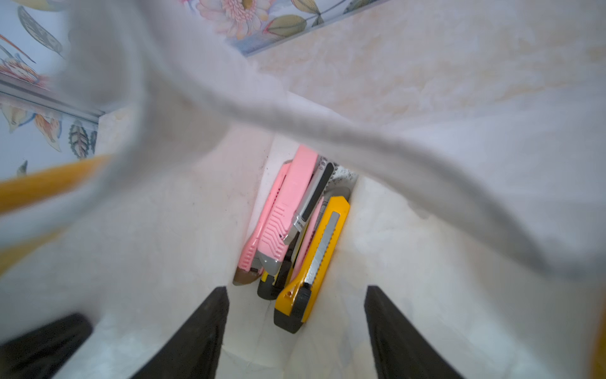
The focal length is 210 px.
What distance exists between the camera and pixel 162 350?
63 millimetres

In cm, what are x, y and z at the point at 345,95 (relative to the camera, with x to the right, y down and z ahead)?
(6.9, -11.3, 29.7)

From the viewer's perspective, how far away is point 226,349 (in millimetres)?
291

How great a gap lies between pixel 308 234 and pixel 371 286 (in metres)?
0.148

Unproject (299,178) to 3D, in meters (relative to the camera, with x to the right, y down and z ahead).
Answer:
(0.004, -0.004, 0.264)

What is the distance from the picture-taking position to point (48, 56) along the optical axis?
1.330 feet

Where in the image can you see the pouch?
(146, 262)

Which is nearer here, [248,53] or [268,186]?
[268,186]

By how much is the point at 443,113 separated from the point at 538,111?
8.1 centimetres

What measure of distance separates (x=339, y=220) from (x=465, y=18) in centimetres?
27.1

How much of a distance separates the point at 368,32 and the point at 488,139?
0.200 metres

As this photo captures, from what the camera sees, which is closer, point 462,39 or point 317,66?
point 462,39

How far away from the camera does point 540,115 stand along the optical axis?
212mm

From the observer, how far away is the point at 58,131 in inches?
20.51

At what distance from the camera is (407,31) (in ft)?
0.908

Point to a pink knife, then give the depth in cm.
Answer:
(282, 213), 24.9 cm

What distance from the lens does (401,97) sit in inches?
10.52

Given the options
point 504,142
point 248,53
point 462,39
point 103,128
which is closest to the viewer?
point 504,142

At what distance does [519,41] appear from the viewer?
8.98 inches
